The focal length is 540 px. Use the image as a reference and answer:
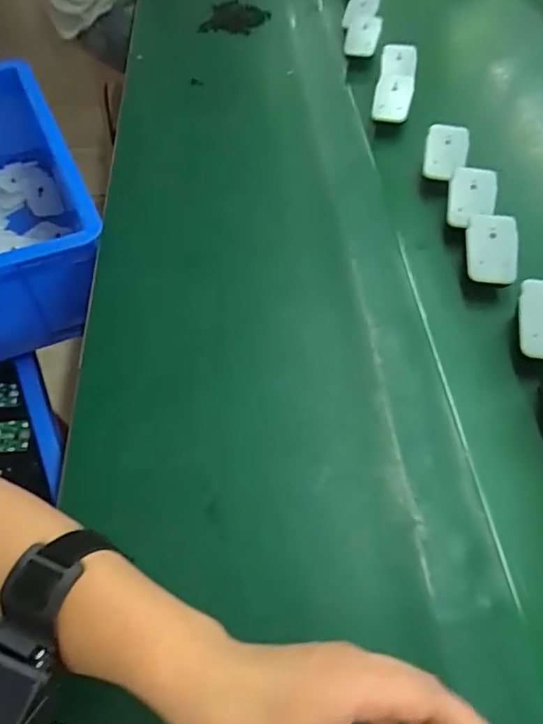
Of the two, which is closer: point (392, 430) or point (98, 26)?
point (392, 430)

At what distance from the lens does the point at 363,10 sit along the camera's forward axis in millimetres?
713

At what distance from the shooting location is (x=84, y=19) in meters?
1.10

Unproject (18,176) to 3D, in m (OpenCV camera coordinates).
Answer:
(-0.345, -0.253, 0.742)

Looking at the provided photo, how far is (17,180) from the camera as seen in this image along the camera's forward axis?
741 millimetres

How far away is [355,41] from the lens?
679 mm

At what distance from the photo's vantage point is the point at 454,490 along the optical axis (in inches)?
14.76

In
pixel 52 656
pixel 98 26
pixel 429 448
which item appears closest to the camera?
pixel 52 656

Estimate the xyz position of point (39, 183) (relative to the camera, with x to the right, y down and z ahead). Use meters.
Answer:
(-0.314, -0.242, 0.737)

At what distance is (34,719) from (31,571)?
6.6 centimetres

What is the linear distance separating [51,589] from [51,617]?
1.3cm

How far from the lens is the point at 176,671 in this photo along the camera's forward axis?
24.6cm

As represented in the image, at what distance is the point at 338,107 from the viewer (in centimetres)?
61.4

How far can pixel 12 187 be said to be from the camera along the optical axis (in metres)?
0.74

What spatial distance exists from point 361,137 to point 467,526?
443mm

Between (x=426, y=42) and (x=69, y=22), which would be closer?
(x=426, y=42)

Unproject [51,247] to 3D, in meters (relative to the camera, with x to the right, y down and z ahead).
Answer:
(-0.211, -0.110, 0.520)

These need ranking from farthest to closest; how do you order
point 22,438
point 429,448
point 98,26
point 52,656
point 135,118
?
point 98,26
point 135,118
point 22,438
point 429,448
point 52,656

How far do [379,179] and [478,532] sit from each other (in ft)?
1.52

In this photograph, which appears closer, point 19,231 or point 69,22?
point 19,231

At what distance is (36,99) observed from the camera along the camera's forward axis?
687mm

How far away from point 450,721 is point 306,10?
2.645 feet

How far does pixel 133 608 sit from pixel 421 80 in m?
0.86
